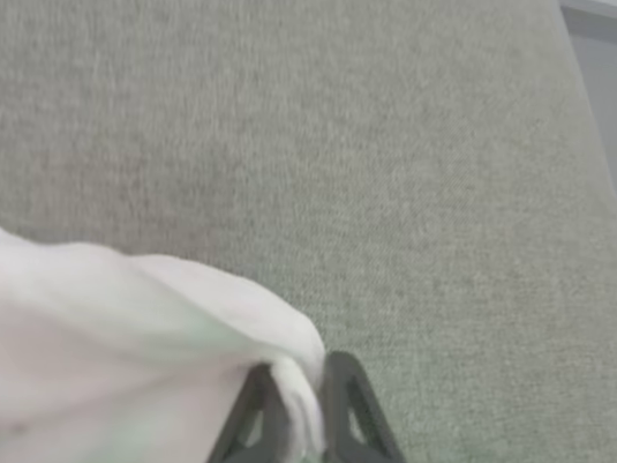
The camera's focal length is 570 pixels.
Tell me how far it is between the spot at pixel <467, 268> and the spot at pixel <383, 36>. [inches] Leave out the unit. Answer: 3
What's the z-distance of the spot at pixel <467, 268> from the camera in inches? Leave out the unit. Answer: 7
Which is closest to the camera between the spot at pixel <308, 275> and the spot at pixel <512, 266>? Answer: spot at pixel <308, 275>
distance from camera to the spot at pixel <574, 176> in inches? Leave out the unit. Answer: 8
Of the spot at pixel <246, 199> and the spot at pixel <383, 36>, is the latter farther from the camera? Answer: yes
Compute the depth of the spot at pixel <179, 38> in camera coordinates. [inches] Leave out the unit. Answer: 6
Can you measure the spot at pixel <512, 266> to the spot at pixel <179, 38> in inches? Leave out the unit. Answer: 5
